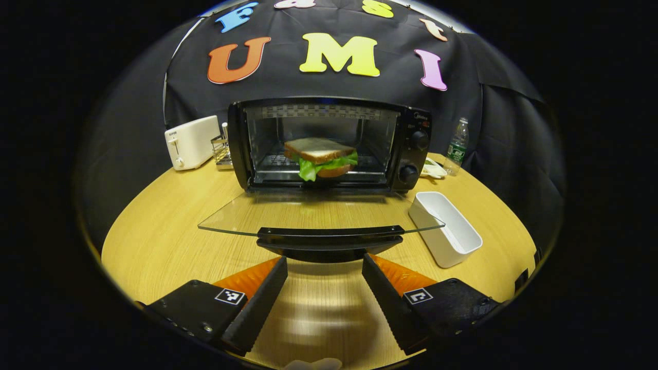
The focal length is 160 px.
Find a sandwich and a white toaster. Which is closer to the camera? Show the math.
Sandwich: at (325, 158), depth ≈ 26.2 cm
White toaster: at (190, 142), depth ≈ 34.7 cm
Compare the depths: 26.2 < 34.7
Answer: sandwich
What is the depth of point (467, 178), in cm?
43.1
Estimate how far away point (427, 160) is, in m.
0.496
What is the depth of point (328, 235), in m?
0.128
